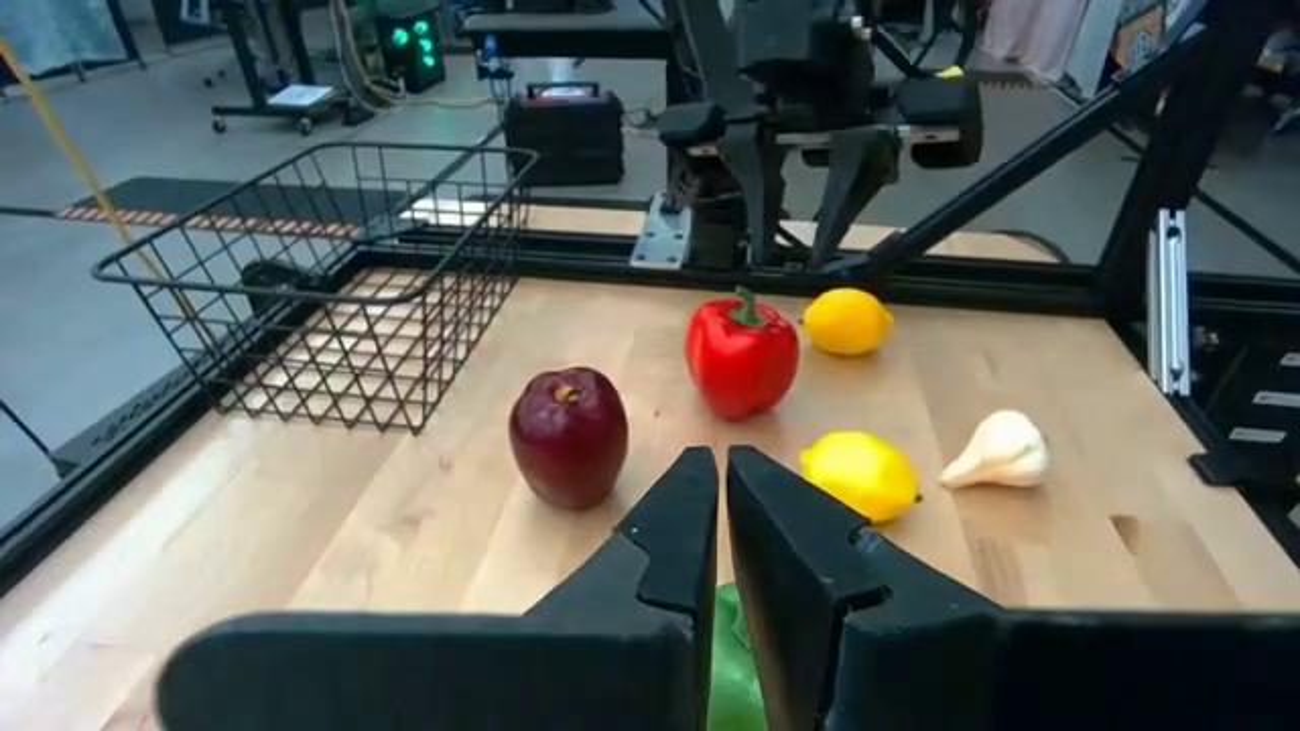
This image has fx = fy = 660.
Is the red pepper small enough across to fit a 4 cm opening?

no

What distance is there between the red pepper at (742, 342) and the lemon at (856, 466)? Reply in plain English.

11.0 cm or so.

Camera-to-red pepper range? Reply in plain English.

Looks like 43.8 cm.

